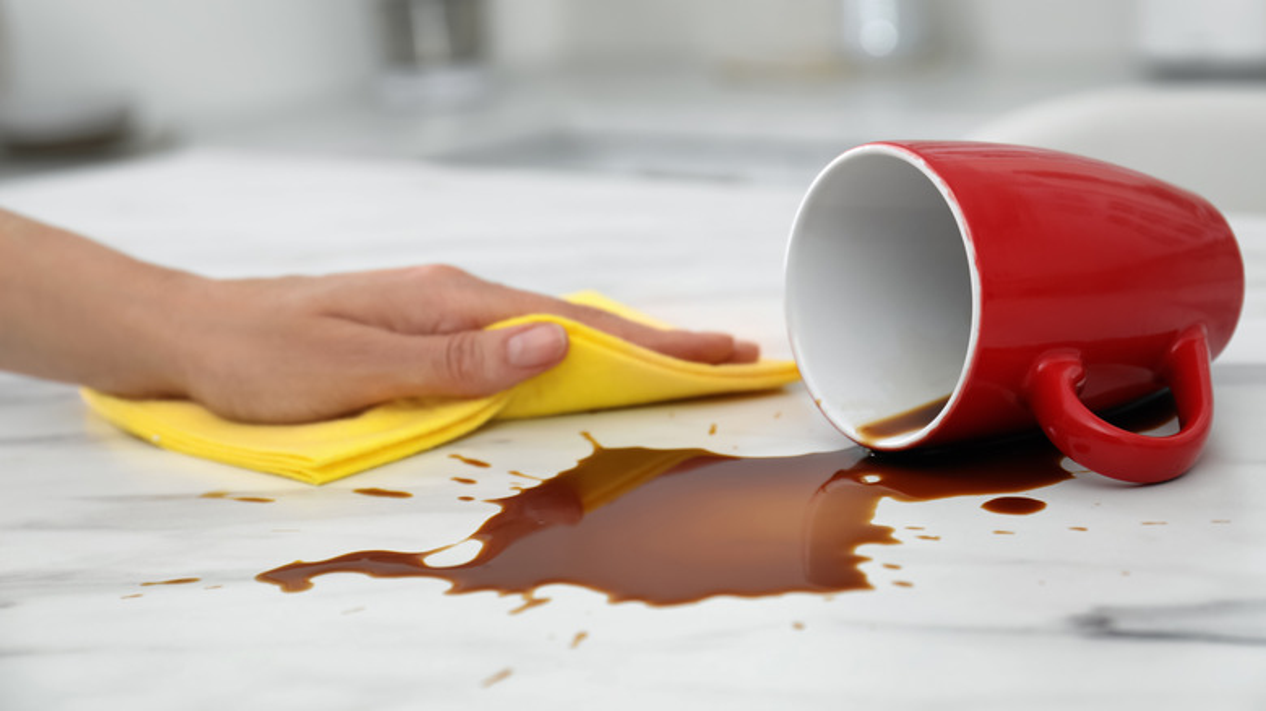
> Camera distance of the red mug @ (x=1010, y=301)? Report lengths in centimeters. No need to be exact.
~54 centimeters
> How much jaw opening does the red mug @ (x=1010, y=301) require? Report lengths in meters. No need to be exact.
~0.08 meters
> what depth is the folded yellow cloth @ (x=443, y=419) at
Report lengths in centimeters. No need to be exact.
~61 centimeters
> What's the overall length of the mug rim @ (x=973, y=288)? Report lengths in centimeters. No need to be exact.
~8 centimeters
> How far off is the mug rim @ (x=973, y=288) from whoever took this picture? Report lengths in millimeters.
~542 millimeters
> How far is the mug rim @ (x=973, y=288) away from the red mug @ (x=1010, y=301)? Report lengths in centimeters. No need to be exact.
~1 centimeter
